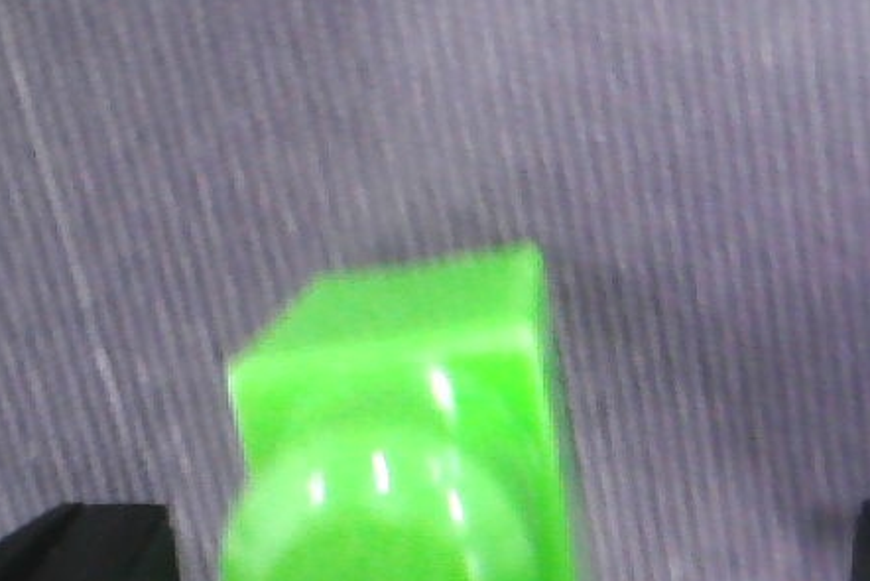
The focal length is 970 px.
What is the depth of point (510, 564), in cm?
7.4
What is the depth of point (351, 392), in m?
0.084
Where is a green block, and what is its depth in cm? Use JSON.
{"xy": [416, 528], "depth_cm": 7.2}
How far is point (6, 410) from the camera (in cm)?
12.2
